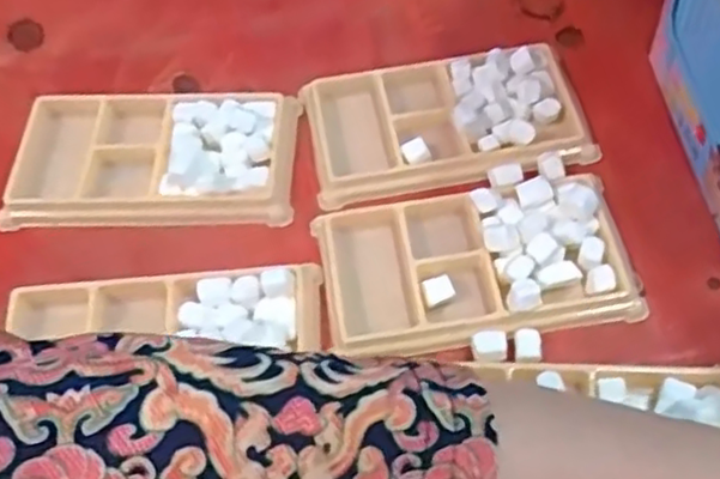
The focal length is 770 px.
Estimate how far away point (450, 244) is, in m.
0.336
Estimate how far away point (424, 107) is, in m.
0.377
